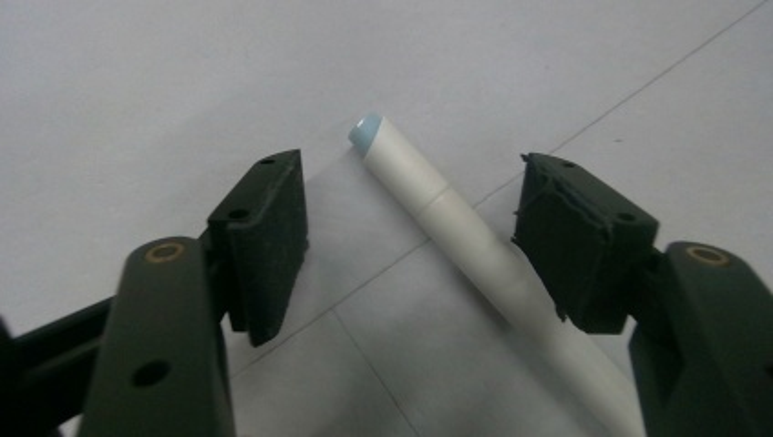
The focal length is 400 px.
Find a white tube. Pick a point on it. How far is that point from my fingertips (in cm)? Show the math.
Where the fingertips would meet: pixel (404, 201), depth ≈ 10.8 cm
White tube: pixel (500, 274), depth ≈ 9.8 cm
Forward = object depth - fingertip depth = 9.8 - 10.8 = -1.0 cm
Right of the fingertips ≈ 2.4 cm
Down from the fingertips ≈ 1.8 cm
Straight-line distance = √(forward² + right² + down²) = √((-1.0)² + 2.4² + 1.8²) = 3.2 cm
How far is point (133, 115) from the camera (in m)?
0.111
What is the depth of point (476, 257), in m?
0.099
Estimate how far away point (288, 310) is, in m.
0.105
